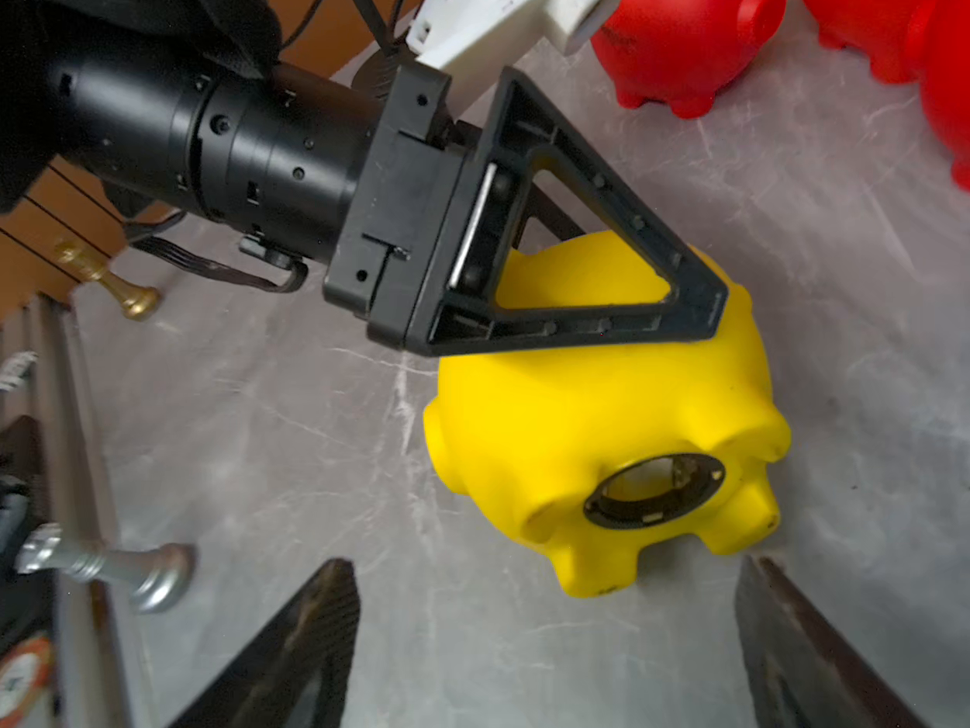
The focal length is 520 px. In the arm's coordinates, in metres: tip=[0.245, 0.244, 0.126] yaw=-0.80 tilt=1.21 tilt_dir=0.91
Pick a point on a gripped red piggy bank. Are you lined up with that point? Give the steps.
Gripped red piggy bank: at (689, 26)
Where the gripper would land if lowered straight down: (670, 679)
Offset right in the picture: about 0.063 m
Offset up in the picture: about 0.263 m
Picture right, in the arm's axes = (cos(yaw), sin(yaw)) = (cos(-0.80), sin(-0.80)) = (0.697, -0.717)
Picture up, in the arm's axes = (-sin(yaw), cos(yaw)) = (0.717, 0.697)
Move = offset right * picture right + offset up * picture up = 0.063 * (0.697, -0.717) + 0.263 * (0.717, 0.697) = (0.232, 0.138) m
Goal = tip + move = (0.245, 0.244) + (0.232, 0.138) = (0.477, 0.382) m
Distance to move = sqrt(0.232^2 + 0.138^2) = 0.270 m
Lined up (within 0.02 m)? 0.270 >= 0.02, so no
